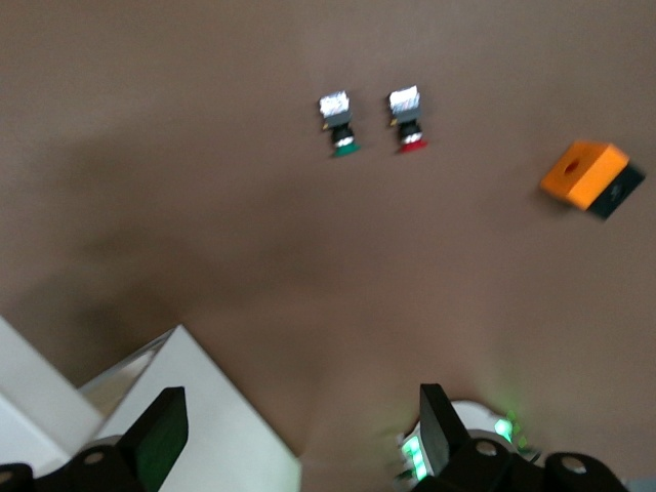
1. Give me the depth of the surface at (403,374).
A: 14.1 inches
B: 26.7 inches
B: 26.7 inches
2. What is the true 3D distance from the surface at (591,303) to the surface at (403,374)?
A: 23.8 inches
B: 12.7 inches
B: 12.7 inches
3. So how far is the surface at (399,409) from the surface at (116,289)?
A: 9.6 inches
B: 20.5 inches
B: 20.5 inches
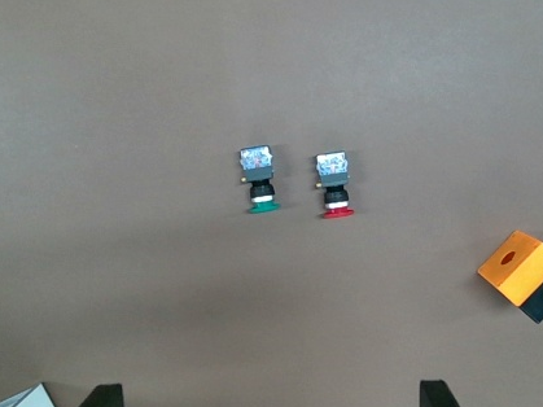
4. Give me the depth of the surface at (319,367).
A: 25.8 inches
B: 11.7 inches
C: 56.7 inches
A: 25.8 inches
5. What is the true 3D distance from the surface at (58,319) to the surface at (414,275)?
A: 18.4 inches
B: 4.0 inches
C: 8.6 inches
A: 18.4 inches
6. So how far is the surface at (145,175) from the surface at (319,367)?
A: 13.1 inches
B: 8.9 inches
A: 13.1 inches
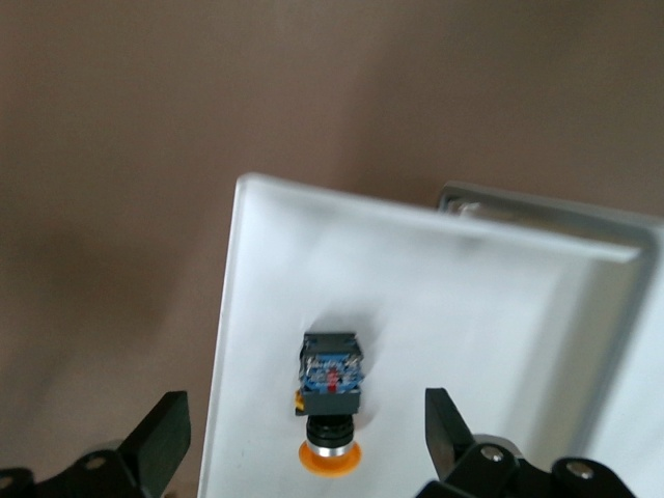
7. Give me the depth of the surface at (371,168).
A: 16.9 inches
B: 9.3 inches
A: 16.9 inches
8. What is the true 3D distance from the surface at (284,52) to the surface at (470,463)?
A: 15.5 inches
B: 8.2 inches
A: 15.5 inches
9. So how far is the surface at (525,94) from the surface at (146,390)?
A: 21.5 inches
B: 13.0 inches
A: 21.5 inches
